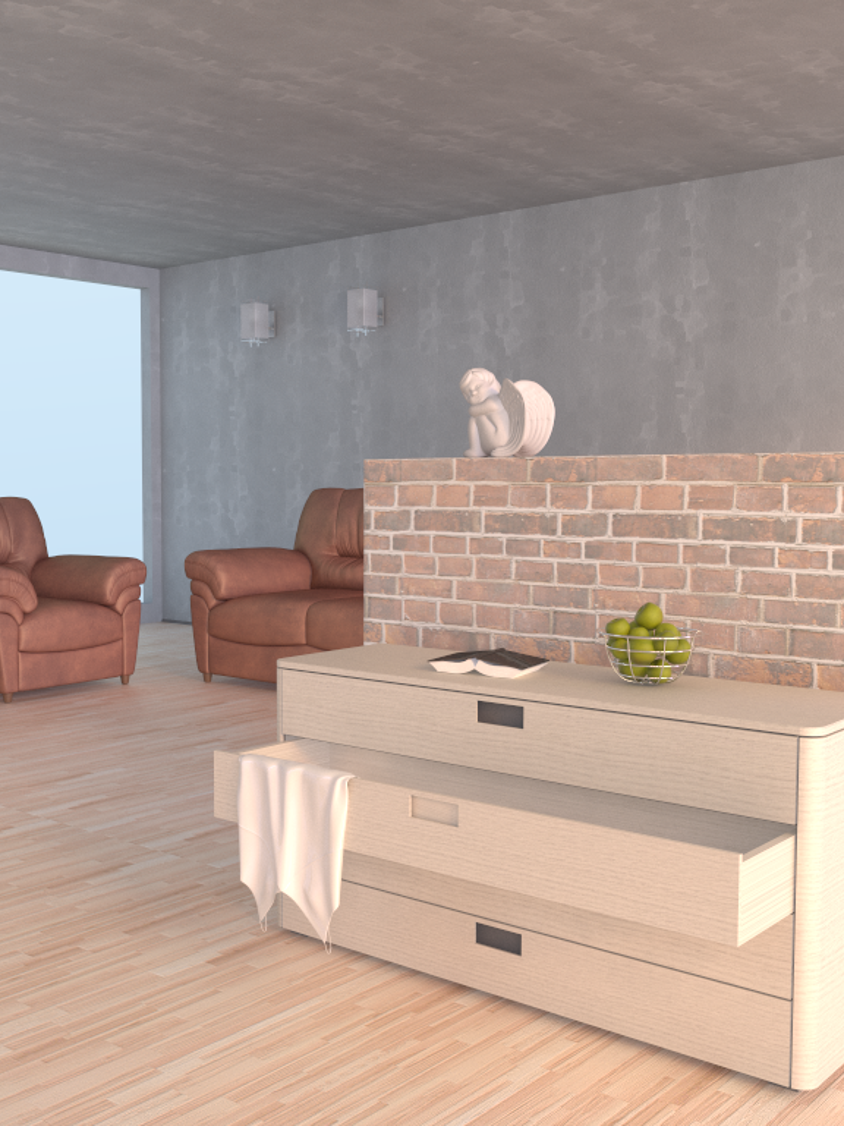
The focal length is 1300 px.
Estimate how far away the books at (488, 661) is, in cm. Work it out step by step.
Edges: (436, 657), (542, 667)
Physical size ~ 21.9 cm
Size in the image = sqrt((542 - 436)**2 + (667 - 657)**2) = 106 px
Depth = focal length * physical size / size in the image = 1300 * 21.9 / 106 = 268.6 cm
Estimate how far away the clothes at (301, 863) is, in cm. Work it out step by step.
Edges: (280, 758), (263, 927)
Physical size ~ 33.5 cm
Size in the image = sqrt((280 - 263)**2 + (927 - 758)**2) = 170 px
Depth = focal length * physical size / size in the image = 1300 * 33.5 / 170 = 256.2 cm
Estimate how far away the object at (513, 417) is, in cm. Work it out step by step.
Edges: (470, 412), (555, 412)
Physical size ~ 20.1 cm
Size in the image = 555 - 470 = 85 px
Depth = focal length * physical size / size in the image = 1300 * 20.1 / 85 = 307.4 cm
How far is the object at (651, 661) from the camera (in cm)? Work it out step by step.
Edges: (604, 646), (700, 631)
Physical size ~ 18.7 cm
Size in the image = sqrt((700 - 604)**2 + (646 - 631)**2) = 97 px
Depth = focal length * physical size / size in the image = 1300 * 18.7 / 97 = 250.6 cm
